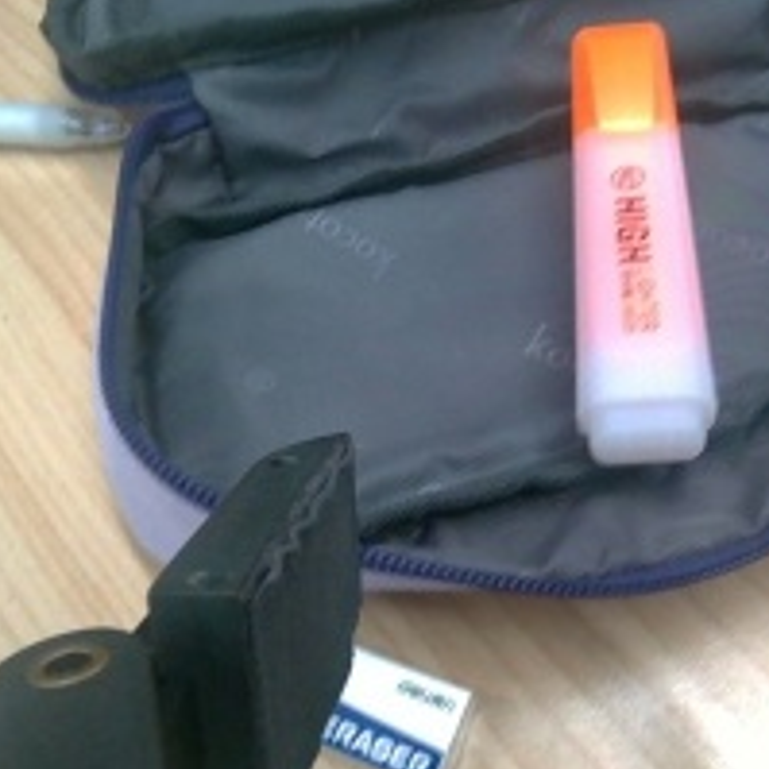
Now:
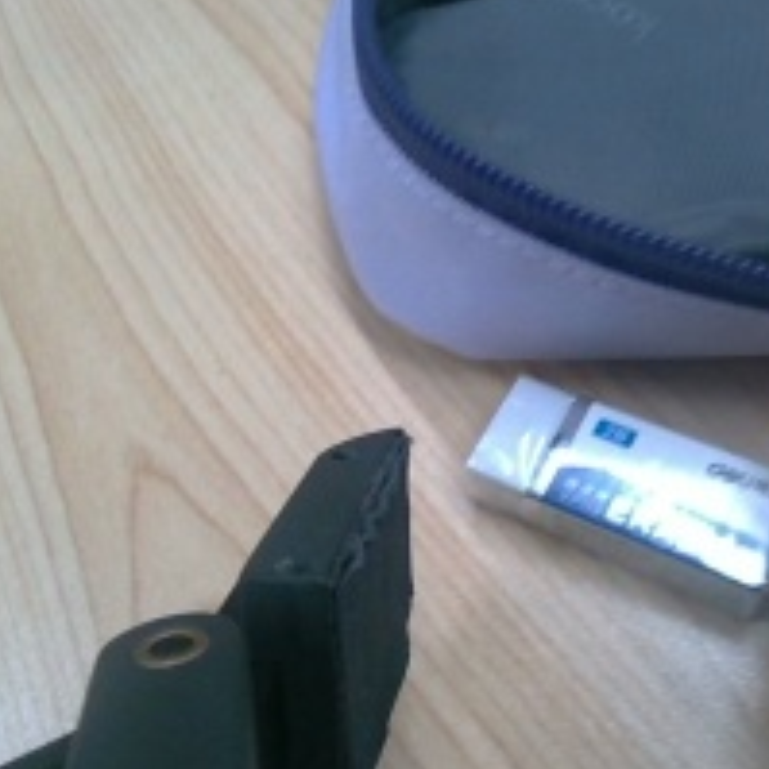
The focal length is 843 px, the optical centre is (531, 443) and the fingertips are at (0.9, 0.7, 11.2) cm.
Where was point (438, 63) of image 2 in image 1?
[205, 301]
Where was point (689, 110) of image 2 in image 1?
[414, 347]
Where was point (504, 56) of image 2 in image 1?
[263, 292]
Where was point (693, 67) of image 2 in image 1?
[421, 304]
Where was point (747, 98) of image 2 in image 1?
[462, 335]
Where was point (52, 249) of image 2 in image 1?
out of view
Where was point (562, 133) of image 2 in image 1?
[306, 373]
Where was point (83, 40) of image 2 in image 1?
out of view
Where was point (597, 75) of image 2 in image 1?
[340, 312]
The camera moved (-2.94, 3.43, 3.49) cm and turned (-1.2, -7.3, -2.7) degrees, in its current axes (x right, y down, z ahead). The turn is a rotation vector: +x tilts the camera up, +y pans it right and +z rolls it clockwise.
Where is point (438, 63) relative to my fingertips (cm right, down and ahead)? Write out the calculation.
Match in image 1: (205, 301)
Lens distortion: small
With the camera's turn undone = (205, 301) rotated by (1.2, 7.3, 2.7) degrees = (329, 276)
Shift in y = 276 - 63 = 213 px
Pixels from centre = 276 - 443 = -167 px
Depth = (focal length * move down - pixels from centre * move ahead) / shift = (843 * 3.43 - (-167) * 3.49) / 213 = (2891.49 - (-582.83)) / 213 = 3474.32 / 213 = 16.3 cm
Right of the camera = (x - centre x) * depth / focal length = (438 - 531) * 16.3 / 843 = -1.8 cm
Down from the camera = (y - centre y) * depth / focal length = (63 - 443) * 16.3 / 843 = -7.3 cm
From the fingertips = (right, down, depth) - fingertips = (-1.8, -7.3, 16.3) - (0.9, 0.7, 11.2) = (-2.7, -8.0, 5.1) cm
Would the fingertips close on that exact spot? no
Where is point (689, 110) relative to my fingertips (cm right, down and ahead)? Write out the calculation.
Match in image 1: (414, 347)
Lens distortion: small
With the camera's turn undone = (414, 347) rotated by (1.2, 7.3, 2.7) degrees = (527, 327)
Shift in y = 327 - 110 = 217 px
Pixels from centre = 327 - 443 = -116 px
Depth = (focal length * move down - pixels from centre * move ahead) / shift = (843 * 3.43 - (-116) * 3.49) / 217 = (2891.49 - (-404.84)) / 217 = 3296.33 / 217 = 15.2 cm
Right of the camera = (x - centre x) * depth / focal length = (689 - 531) * 15.2 / 843 = 2.8 cm
Down from the camera = (y - centre y) * depth / focal length = (110 - 443) * 15.2 / 843 = -6.0 cm
From the fingertips = (right, down, depth) - fingertips = (2.8, -6.0, 15.2) - (0.9, 0.7, 11.2) = (1.9, -6.7, 4.0) cm
Would the fingertips close on that exact spot? no
